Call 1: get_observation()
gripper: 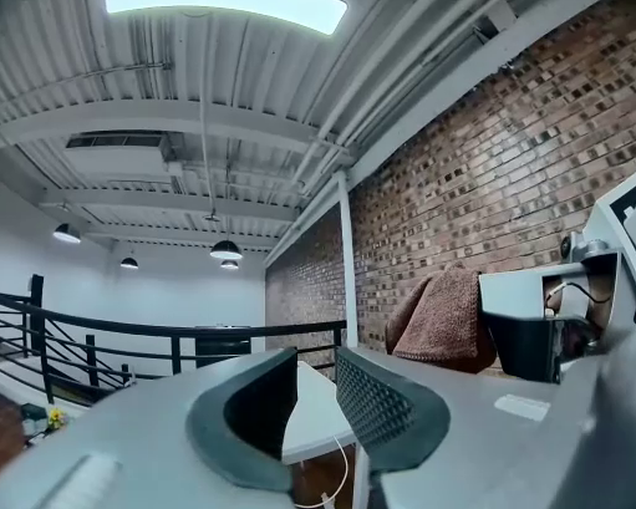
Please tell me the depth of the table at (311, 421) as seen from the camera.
Approximately 0.54 m.
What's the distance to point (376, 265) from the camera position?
Approximately 1.61 m.
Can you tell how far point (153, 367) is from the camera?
Approximately 3.98 m.
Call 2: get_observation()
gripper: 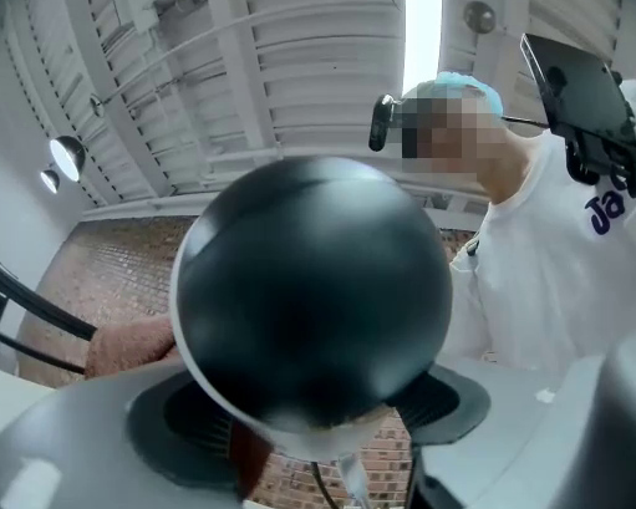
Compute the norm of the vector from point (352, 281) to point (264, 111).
Approximately 1.91 m.
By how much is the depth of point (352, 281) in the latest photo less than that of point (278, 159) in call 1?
2.26 m.
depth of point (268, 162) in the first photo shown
Approximately 2.36 m.
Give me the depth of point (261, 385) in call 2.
Approximately 0.07 m.
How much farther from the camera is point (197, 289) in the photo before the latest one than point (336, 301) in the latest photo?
4.88 m.
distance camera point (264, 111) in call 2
Approximately 1.40 m.
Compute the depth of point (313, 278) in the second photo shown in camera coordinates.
Approximately 0.07 m.
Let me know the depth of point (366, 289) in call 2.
Approximately 0.07 m.
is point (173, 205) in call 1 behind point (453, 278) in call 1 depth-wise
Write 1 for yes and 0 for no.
1
